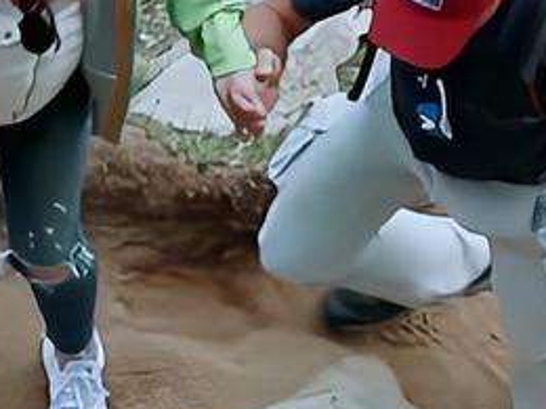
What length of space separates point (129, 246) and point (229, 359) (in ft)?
1.71

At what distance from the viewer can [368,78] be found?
189 inches

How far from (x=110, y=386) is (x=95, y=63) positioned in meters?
1.76

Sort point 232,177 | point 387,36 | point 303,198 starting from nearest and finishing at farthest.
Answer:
point 387,36 < point 303,198 < point 232,177

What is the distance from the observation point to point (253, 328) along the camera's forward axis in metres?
6.15

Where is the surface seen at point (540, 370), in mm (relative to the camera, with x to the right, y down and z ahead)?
(743, 460, 5231)

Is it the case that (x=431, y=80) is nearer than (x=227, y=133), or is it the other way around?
(x=431, y=80)

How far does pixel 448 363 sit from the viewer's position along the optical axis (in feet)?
20.0

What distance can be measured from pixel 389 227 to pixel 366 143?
23.1 inches

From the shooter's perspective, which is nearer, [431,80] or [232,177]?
[431,80]

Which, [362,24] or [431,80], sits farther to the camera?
[362,24]

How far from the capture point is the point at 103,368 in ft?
19.2

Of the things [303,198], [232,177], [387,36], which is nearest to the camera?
[387,36]

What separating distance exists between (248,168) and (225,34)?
188 cm

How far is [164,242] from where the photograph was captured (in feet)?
20.4

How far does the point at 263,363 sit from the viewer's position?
600cm

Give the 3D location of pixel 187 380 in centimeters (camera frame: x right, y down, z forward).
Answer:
(-27, 56, 592)

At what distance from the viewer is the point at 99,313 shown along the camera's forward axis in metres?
6.09

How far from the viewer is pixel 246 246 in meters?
6.26

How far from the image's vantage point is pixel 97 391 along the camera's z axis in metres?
5.60

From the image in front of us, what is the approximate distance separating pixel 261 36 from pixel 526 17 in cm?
71

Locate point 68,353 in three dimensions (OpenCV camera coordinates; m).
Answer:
(-0.60, 0.44, 5.51)

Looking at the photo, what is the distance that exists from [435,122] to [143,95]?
7.16 feet
